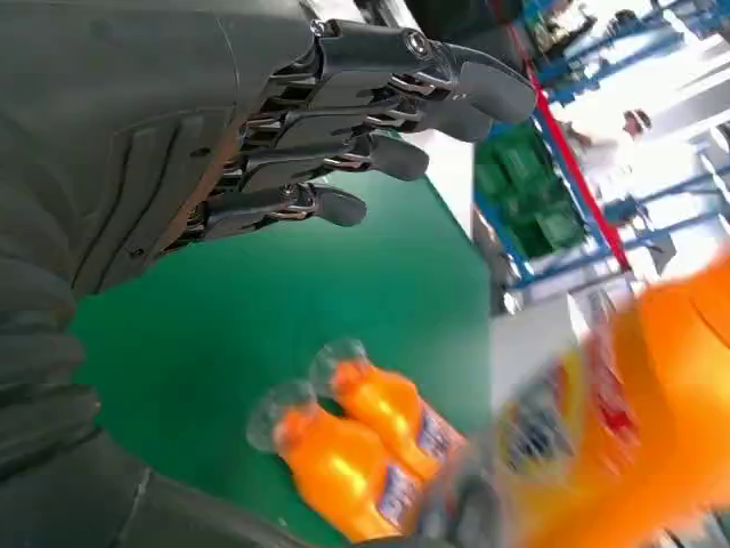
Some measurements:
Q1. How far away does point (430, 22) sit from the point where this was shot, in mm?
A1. 1761 mm.

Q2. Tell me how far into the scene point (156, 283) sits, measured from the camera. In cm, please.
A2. 38.0 cm.

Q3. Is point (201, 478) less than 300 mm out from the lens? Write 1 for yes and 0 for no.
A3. 0

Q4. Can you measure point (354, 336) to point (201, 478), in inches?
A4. 9.4 in.

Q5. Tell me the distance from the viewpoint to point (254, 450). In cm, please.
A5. 40.2 cm.

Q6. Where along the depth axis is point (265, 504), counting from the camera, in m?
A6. 0.391 m.

